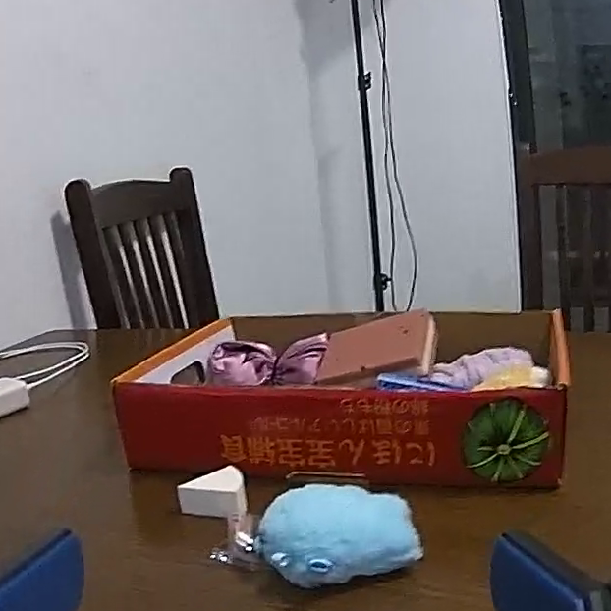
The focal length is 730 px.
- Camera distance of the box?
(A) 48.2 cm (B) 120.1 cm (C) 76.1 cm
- A
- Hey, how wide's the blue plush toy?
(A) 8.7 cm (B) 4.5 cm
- A
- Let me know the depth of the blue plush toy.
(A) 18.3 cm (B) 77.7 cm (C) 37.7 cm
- C
